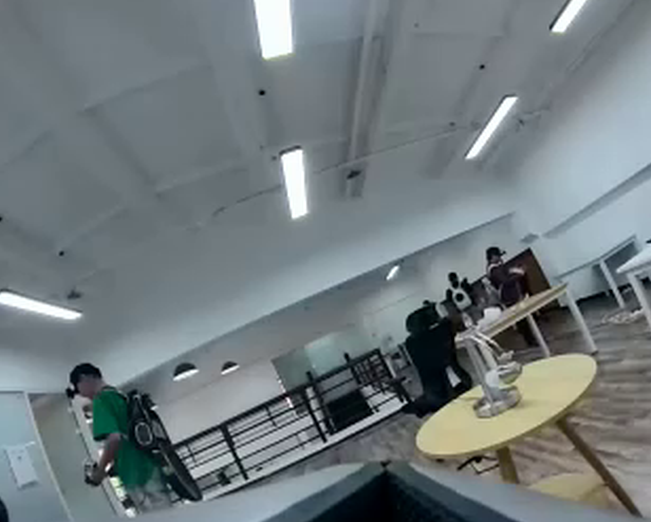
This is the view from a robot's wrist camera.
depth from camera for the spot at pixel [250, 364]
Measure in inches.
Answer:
222.3in
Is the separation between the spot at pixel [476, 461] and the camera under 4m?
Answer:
Yep
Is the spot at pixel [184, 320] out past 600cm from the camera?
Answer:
Nope
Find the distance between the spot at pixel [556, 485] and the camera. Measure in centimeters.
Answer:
77.8cm
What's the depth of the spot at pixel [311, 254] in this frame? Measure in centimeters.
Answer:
508.6cm
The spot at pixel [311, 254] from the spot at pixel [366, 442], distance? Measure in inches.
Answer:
113.9in
